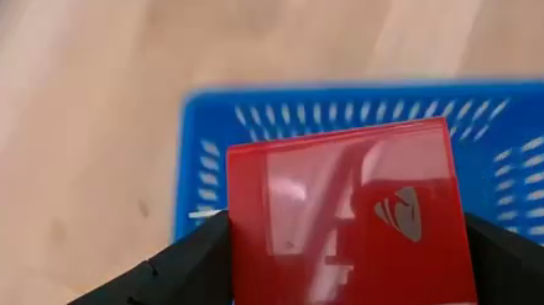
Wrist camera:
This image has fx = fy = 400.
What distance is pixel <152, 245> from the camera at?
23.7 cm.

Please compare pixel <336, 62> and pixel <271, 288> and say which is nearer to the camera.
Pixel <271, 288>.

Looking at this photo, what's the depth of pixel <71, 4>?
29.0 cm.

Can you tell if pixel <246, 16> is more than 10 cm away from the camera? Write 1 for yes and 0 for no.
1

